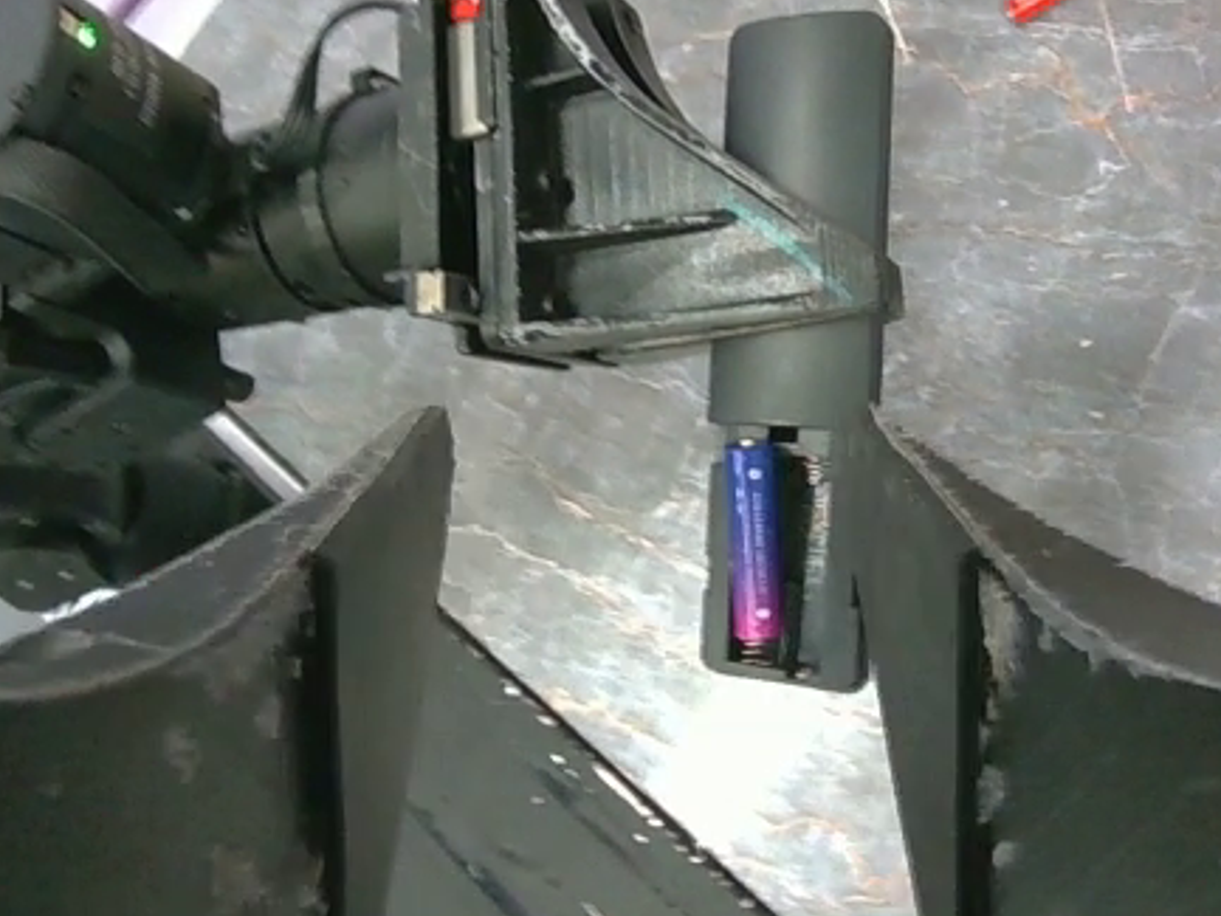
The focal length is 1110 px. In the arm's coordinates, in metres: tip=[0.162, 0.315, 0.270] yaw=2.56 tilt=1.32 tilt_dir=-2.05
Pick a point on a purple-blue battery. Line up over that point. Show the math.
Purple-blue battery: at (757, 565)
Going straight down, the gripper lands at: (834, 562)
Offset right in the picture ~ -0.016 m
Offset up in the picture ~ 0.000 m
Picture right, in the arm's axes = (cos(yaw), sin(yaw)) = (cos(2.56), sin(2.56)) = (-0.836, 0.549)
Picture up, in the arm's axes = (-sin(yaw), cos(yaw)) = (-0.549, -0.836)
Move = offset right * picture right + offset up * picture up = -0.016 * (-0.836, 0.549) + 0.000 * (-0.549, -0.836) = (0.013, -0.009) m
New position = tip + move = (0.162, 0.315) + (0.013, -0.009) = (0.175, 0.306) m
Length of the move = sqrt(0.013**2 + (-0.009)**2) = 0.016 m
Lined up before the move (within 0.02 m)? 0.016 < 0.02, so yes
